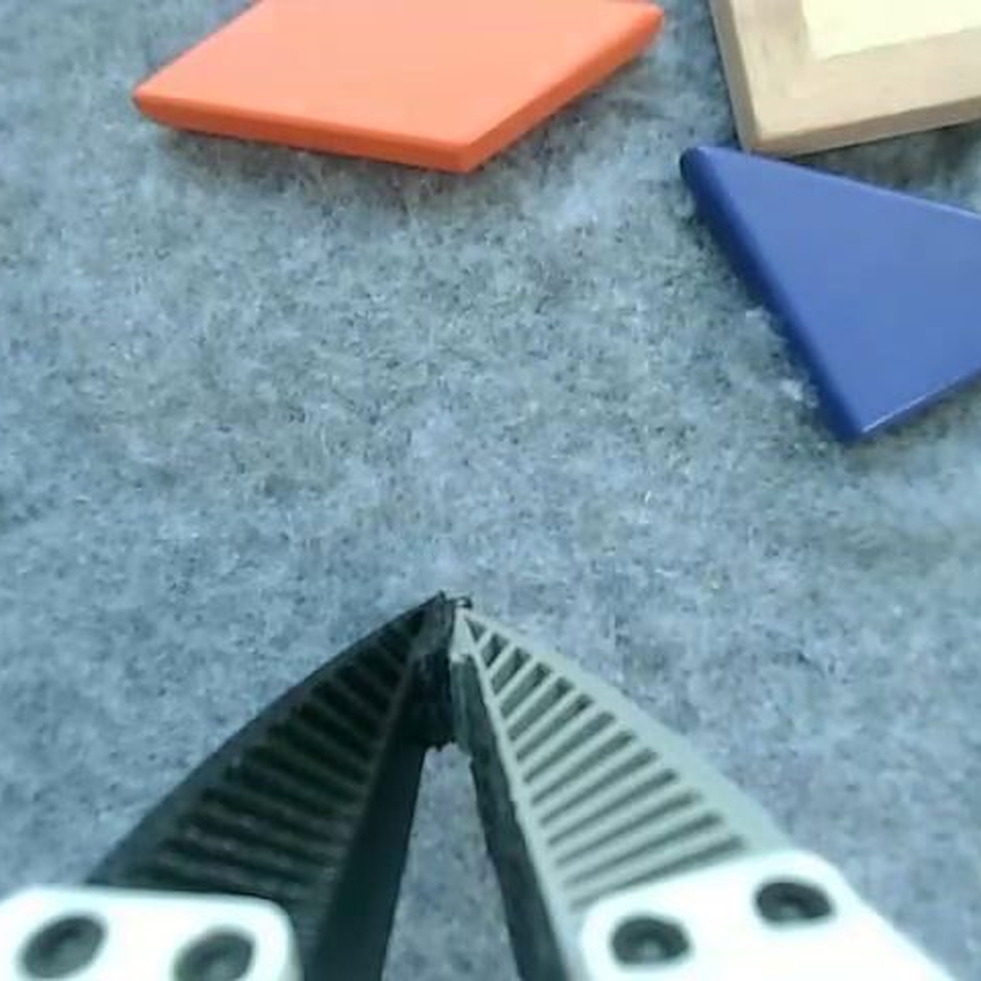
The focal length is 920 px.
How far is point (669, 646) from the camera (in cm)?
12.8
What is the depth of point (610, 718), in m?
0.10
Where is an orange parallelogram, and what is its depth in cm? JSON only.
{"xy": [397, 76], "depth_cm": 12.6}
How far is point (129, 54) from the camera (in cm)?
13.9
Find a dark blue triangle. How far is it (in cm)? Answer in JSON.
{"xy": [900, 281], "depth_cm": 12.0}
